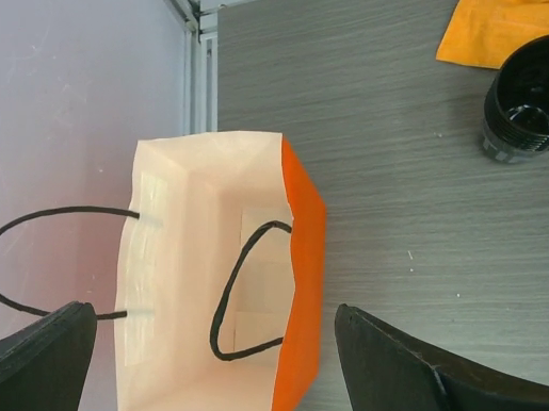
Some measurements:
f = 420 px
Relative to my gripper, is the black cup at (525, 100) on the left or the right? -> right
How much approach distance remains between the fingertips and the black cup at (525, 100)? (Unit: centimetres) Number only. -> 30.5
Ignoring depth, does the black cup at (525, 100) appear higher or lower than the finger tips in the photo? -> higher
